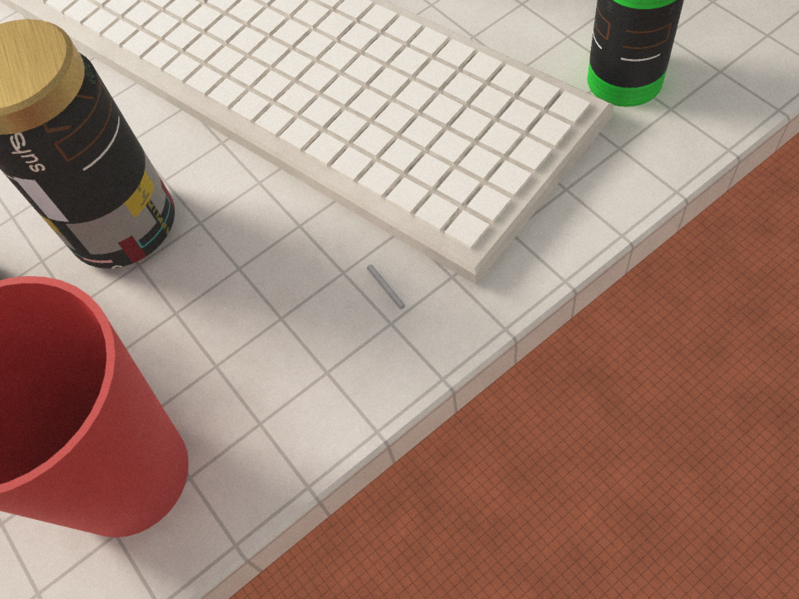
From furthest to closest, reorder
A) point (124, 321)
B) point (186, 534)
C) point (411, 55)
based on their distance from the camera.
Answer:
1. point (411, 55)
2. point (124, 321)
3. point (186, 534)

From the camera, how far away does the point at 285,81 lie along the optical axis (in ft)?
1.525

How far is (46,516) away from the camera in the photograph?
0.299m

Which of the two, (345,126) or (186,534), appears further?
(345,126)

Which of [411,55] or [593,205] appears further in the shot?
[411,55]

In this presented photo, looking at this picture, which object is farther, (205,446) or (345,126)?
(345,126)

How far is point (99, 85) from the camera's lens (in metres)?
0.359

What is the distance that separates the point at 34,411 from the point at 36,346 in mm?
37

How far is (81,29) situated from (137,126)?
8.5cm

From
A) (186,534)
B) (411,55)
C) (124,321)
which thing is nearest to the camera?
(186,534)

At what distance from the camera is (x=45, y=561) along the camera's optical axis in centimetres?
36.1

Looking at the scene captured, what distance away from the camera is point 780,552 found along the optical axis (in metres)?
1.103

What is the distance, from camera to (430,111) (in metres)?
0.442

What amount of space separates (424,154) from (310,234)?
0.246 ft

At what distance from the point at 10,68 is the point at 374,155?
7.02 inches

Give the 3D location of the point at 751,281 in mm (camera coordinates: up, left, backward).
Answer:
(29, -572, -1306)

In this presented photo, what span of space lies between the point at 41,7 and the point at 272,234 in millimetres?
246

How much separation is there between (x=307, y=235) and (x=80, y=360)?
0.138 metres

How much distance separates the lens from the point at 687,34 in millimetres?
472

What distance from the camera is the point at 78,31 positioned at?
510 millimetres

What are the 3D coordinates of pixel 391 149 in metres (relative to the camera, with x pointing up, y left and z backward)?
(0.081, 0.004, -0.432)

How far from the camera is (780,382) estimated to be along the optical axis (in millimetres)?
1219

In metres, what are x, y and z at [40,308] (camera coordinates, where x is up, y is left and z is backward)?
(-0.003, 0.139, -0.311)
